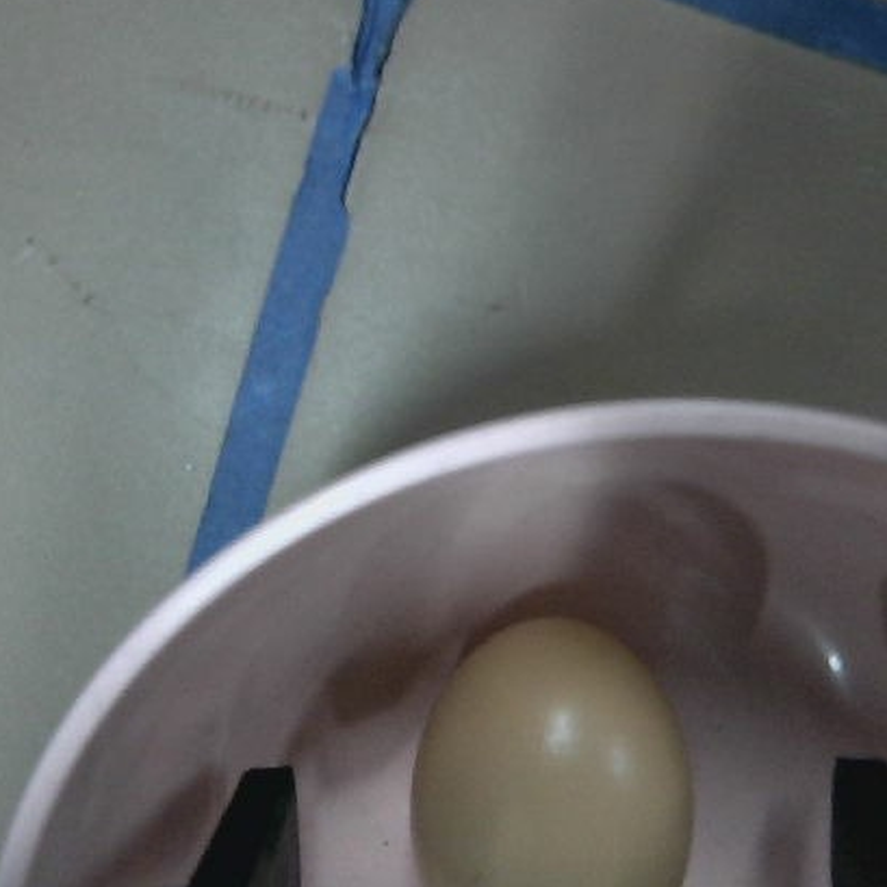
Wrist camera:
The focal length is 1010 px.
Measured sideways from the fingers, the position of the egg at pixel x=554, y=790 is 0.002 m left.
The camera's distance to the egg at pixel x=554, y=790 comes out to 0.141 m.
